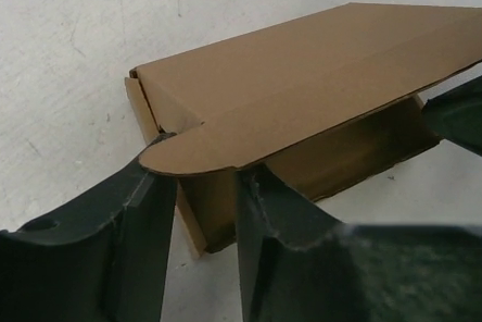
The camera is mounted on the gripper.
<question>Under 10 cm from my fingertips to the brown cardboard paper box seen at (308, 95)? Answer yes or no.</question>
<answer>Yes.</answer>
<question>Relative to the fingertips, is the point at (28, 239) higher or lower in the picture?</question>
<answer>Lower.</answer>
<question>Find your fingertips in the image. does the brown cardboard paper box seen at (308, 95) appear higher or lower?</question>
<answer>Higher.</answer>
